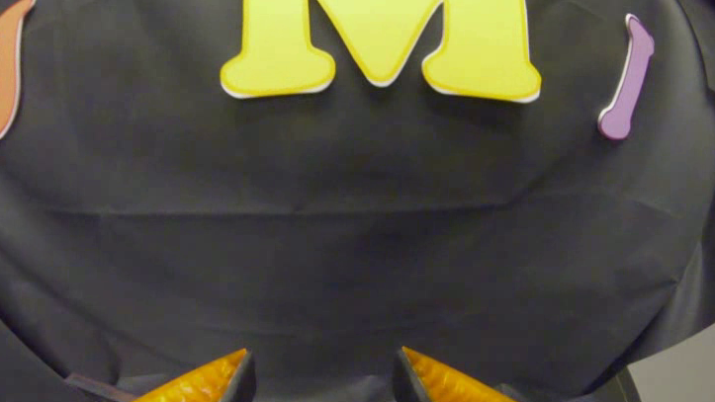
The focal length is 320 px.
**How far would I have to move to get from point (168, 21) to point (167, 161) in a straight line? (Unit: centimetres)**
19.6 centimetres

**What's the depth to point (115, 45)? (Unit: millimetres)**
239 millimetres

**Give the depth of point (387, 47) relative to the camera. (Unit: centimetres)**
28.9 centimetres

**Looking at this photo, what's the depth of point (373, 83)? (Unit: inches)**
12.1 inches

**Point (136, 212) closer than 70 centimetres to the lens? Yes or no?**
Yes

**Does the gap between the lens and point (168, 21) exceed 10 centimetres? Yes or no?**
Yes

